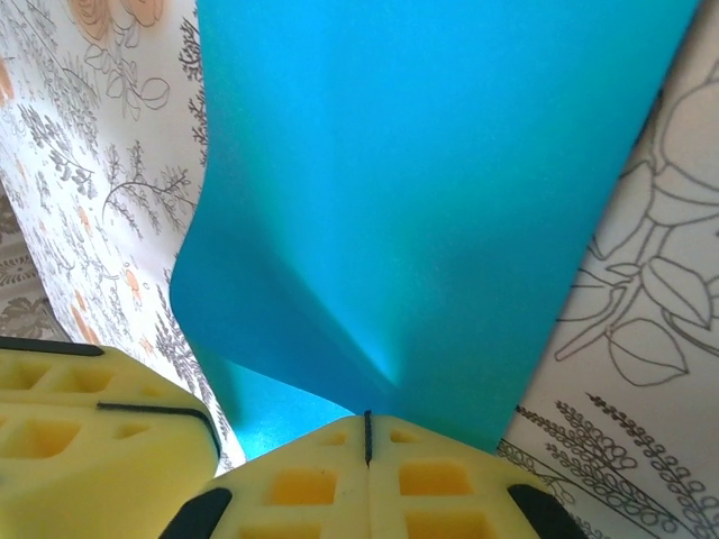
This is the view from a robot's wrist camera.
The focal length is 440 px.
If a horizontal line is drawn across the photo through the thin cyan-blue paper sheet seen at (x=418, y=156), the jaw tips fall below it.
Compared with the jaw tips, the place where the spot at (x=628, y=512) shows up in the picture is lower.
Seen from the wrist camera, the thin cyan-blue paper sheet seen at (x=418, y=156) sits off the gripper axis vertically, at 5.9 centimeters up.
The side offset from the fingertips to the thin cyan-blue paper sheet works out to 0.7 centimeters right.
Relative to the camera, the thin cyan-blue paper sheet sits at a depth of 6.9 centimeters.
